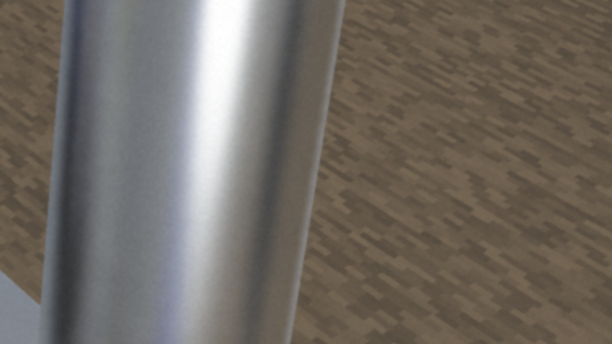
Q1. At what distance from the camera does the spot at pixel [7, 235] appear, in m? Reply in plain English.
A1. Roughly 1.961 m.

Q2. What's the distance to the spot at pixel [177, 7] from the camera position, in m? Reply in plain English.
A2. Around 0.239 m.

Q3. i need the depth for the spot at pixel [274, 231]
Report lengths in m. Reply in plain English.
A3. I'd estimate 0.264 m.

